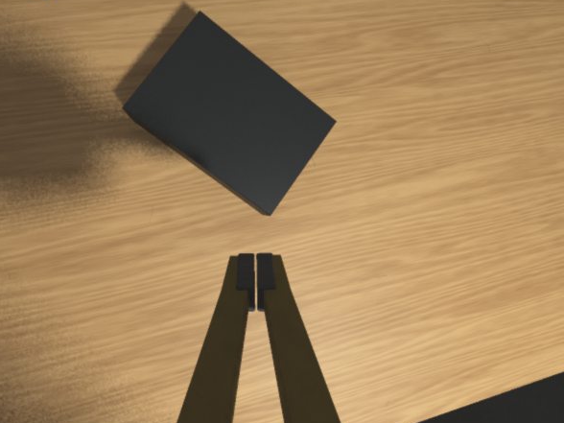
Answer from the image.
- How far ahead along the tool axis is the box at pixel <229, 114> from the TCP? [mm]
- 105 mm
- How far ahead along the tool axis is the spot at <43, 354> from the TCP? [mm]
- 29 mm
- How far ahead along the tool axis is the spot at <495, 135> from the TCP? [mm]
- 161 mm
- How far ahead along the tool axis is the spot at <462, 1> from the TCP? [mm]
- 220 mm
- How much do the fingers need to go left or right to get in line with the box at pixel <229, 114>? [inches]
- left by 0.6 in
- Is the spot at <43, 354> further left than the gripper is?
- yes
